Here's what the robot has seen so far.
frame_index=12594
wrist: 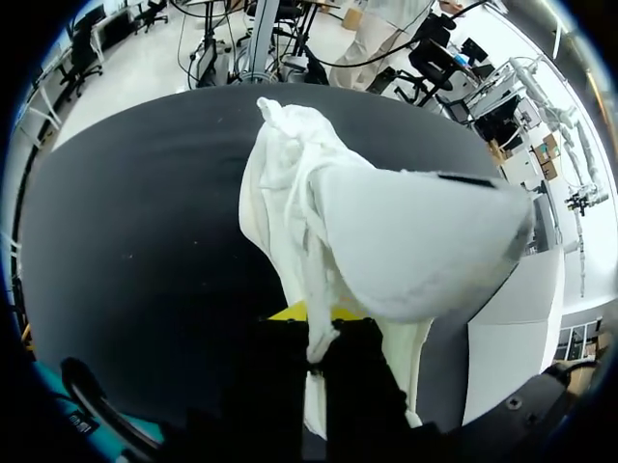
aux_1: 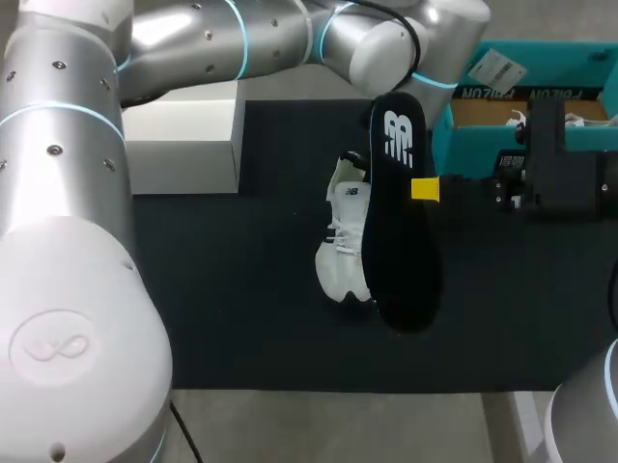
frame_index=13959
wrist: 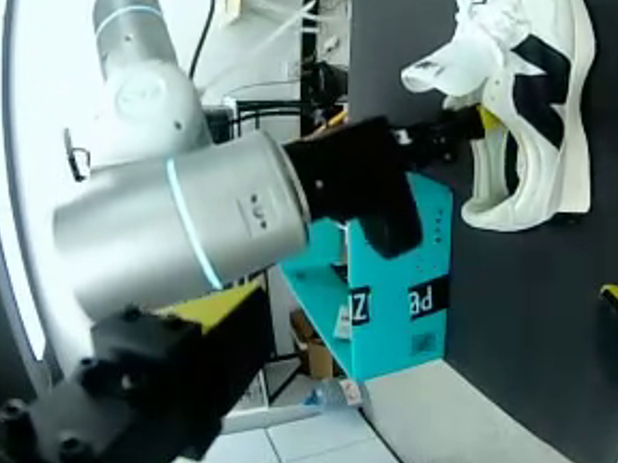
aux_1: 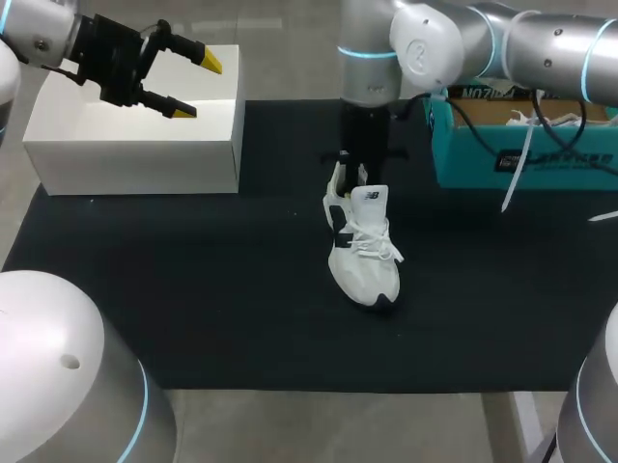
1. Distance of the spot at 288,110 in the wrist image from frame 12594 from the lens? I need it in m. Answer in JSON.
{"value_m": 0.138}
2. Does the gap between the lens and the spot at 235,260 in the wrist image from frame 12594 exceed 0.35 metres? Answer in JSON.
{"value": false}
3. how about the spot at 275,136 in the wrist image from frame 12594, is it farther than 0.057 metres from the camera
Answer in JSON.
{"value": true}
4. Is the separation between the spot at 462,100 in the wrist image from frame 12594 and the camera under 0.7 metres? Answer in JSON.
{"value": false}
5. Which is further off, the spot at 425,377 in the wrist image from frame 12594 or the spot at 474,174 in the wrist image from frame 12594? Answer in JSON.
{"value": "spot at 474,174 in the wrist image from frame 12594"}
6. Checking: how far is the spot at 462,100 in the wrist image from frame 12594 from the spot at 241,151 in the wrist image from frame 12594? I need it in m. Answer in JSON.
{"value_m": 2.038}
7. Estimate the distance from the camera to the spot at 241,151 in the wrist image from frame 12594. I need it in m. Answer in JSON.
{"value_m": 0.193}
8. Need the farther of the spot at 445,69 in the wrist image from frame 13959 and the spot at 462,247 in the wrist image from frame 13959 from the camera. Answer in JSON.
{"value": "spot at 462,247 in the wrist image from frame 13959"}
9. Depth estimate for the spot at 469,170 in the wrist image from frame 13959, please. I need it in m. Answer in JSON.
{"value_m": 0.560}
